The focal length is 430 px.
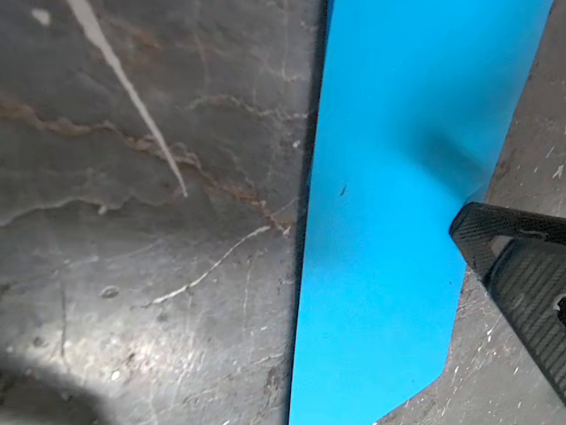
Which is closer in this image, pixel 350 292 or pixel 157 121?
pixel 157 121

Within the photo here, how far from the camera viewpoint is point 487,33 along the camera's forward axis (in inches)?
5.55

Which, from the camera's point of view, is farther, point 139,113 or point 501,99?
point 501,99

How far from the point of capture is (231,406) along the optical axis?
119 millimetres

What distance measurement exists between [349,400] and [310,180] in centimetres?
8.9

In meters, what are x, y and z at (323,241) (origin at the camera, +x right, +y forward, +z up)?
(0.012, 0.122, -0.008)

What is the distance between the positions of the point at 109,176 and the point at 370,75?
0.070m

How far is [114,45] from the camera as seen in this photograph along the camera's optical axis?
0.076 meters

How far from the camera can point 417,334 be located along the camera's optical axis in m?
0.175

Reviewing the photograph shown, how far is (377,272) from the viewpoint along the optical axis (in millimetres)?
143

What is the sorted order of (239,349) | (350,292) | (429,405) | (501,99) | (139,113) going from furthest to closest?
1. (429,405)
2. (501,99)
3. (350,292)
4. (239,349)
5. (139,113)

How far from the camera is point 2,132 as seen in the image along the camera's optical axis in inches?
2.73

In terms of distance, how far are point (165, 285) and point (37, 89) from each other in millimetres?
43

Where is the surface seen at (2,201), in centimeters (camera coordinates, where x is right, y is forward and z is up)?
(-4.6, 7.2, 0.1)

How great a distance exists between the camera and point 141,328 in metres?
0.094

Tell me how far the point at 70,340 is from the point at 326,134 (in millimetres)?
73

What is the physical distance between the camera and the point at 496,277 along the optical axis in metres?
0.103

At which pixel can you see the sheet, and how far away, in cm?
(402, 150), 13.1 cm
